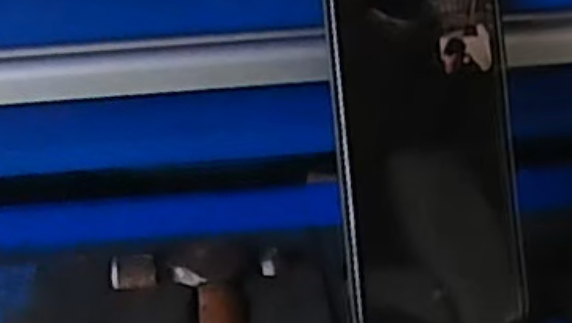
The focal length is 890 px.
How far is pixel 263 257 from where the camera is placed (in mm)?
458

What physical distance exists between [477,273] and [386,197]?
0.05m

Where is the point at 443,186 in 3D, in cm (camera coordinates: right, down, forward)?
(7.1, 1.1, 40.5)

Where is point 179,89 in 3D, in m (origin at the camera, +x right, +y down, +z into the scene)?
(-0.055, -0.037, 0.455)

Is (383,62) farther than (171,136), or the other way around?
(171,136)

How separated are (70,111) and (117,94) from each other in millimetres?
27

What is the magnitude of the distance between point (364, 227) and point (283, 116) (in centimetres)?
8.1

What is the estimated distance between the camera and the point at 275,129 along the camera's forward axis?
17.78 inches

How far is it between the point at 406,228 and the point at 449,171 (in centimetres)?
3.2

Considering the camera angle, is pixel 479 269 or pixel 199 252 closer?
pixel 479 269

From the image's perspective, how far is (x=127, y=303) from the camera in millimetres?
430

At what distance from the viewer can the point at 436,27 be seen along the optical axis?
1.341 feet

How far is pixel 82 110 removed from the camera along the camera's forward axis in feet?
1.50

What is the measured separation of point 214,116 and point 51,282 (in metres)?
0.12

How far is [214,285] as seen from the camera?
44.1 cm

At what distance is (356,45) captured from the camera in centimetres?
40.4

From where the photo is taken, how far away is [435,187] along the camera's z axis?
0.40 meters

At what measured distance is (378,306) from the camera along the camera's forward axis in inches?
15.67

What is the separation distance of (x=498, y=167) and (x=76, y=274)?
0.713 ft

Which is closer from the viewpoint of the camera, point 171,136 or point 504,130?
point 504,130

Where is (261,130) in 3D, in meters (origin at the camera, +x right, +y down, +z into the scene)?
(-0.013, -0.016, 0.453)
